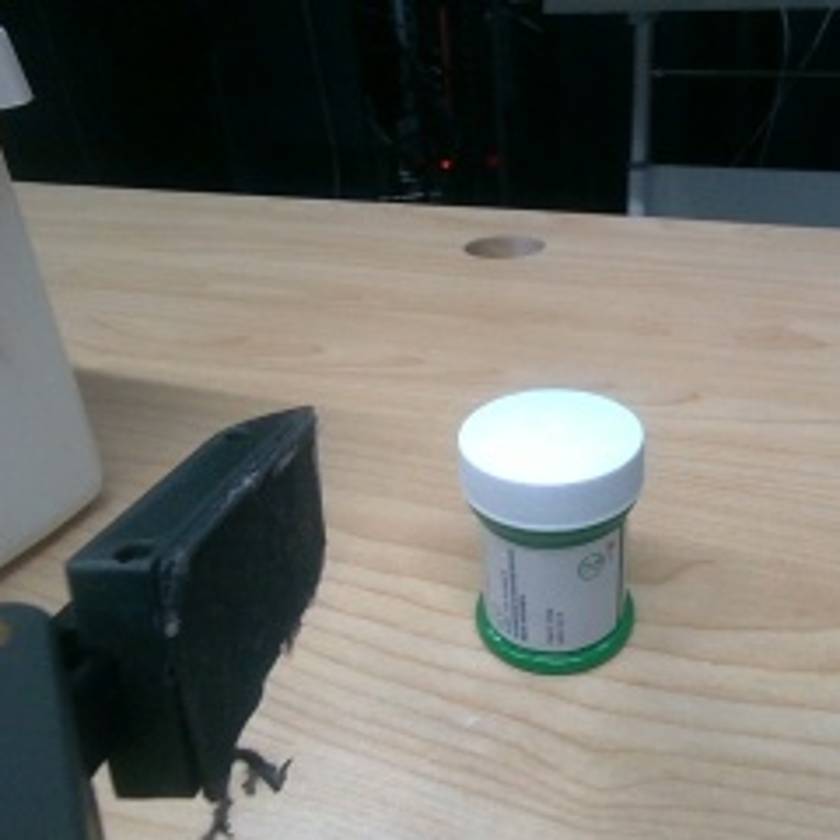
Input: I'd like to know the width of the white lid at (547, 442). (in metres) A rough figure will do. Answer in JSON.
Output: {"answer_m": 0.04}
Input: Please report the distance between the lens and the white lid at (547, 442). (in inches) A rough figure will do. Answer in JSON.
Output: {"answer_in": 6}
